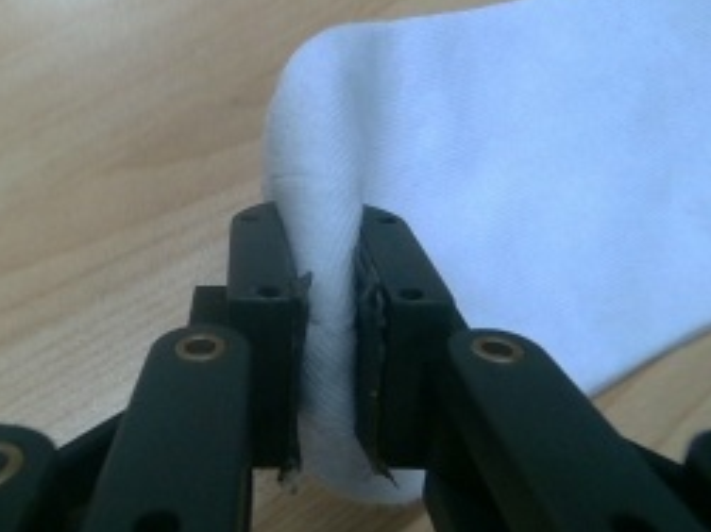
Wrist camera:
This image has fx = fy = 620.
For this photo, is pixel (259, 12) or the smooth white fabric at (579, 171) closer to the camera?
The smooth white fabric at (579, 171)

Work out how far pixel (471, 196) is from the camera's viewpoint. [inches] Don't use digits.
Five inches

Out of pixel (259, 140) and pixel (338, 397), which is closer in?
Pixel (338, 397)

